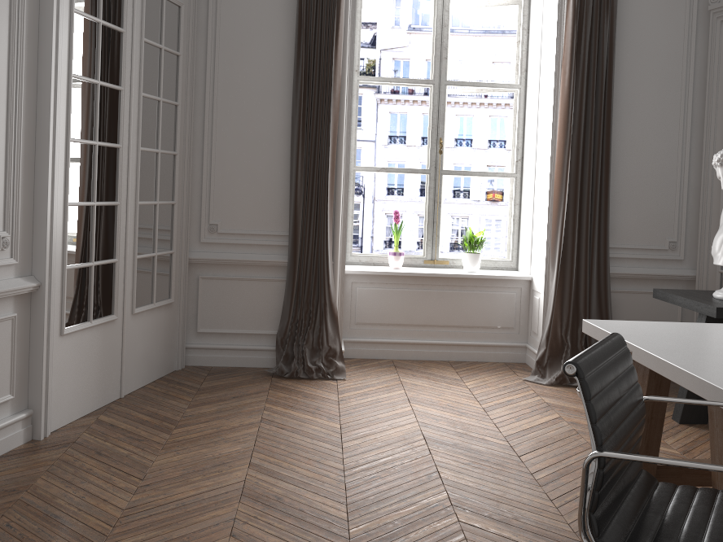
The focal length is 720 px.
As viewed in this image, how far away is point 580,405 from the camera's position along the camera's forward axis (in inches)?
183

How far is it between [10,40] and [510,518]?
10.0 ft

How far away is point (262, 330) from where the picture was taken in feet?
17.3

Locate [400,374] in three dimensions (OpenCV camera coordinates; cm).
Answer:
(28, 74, 523)

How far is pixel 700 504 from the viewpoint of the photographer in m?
1.92

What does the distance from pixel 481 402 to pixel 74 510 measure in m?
2.54

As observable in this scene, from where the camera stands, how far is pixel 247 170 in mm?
5135

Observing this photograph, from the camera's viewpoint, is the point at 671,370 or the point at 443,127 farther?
the point at 443,127

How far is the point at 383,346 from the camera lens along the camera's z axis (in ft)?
18.6

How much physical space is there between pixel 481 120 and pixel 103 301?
5.75 m

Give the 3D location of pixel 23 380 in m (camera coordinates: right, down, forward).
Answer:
(-1.66, 0.53, 3.60)

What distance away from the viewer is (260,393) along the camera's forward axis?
4.62 m

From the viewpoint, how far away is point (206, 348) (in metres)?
5.23

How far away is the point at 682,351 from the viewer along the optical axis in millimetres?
2719

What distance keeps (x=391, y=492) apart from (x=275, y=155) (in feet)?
8.96

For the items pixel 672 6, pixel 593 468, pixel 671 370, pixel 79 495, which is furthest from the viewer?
pixel 672 6

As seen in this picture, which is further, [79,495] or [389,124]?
[389,124]

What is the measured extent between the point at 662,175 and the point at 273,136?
2.89m

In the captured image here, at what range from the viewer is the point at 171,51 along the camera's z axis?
15.2 feet

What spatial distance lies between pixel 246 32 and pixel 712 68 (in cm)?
338

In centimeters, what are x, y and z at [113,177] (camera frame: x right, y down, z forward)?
(-143, -54, 412)

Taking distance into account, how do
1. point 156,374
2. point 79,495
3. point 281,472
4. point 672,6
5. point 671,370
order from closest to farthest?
point 671,370 → point 79,495 → point 281,472 → point 156,374 → point 672,6
